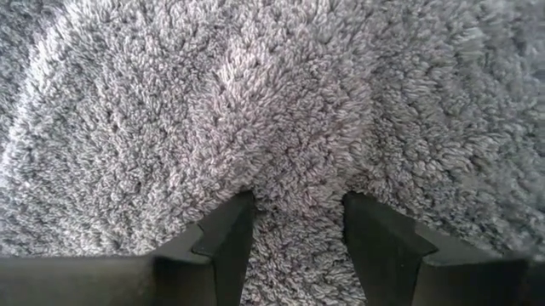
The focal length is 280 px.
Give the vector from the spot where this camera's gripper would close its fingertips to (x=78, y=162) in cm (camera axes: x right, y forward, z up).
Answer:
(-9.1, 0.3, 1.6)

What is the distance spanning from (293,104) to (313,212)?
0.136 ft

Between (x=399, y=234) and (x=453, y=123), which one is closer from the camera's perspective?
(x=399, y=234)

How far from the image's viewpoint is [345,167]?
0.332ft

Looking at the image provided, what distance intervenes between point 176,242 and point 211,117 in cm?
5.1

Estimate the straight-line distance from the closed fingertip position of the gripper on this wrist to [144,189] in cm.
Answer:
6.3

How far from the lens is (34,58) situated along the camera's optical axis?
109 millimetres

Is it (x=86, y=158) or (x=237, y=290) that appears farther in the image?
(x=86, y=158)

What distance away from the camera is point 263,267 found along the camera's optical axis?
108 millimetres

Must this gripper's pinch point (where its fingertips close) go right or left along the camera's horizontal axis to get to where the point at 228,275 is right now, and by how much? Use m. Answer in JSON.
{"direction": "left", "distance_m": 0.022}

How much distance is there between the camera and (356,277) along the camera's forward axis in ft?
0.346

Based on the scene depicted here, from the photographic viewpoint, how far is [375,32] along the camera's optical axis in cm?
9.5

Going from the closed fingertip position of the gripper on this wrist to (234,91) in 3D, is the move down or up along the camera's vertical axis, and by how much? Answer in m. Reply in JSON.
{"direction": "up", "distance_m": 0.042}

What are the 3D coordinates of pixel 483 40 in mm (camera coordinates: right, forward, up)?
(69, 90, 38)

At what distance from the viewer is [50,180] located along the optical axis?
114 mm

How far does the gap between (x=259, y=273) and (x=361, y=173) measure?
55 mm

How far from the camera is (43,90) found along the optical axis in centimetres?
10.9

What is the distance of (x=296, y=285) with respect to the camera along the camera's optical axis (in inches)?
4.25

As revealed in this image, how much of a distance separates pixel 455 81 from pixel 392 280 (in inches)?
2.72

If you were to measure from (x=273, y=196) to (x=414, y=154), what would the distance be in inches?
2.09

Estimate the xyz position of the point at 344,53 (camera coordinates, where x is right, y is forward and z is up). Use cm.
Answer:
(2.4, 9.6, 3.6)

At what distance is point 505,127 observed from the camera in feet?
0.297

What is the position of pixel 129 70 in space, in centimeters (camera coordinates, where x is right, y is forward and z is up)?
(-5.5, 10.4, 3.3)
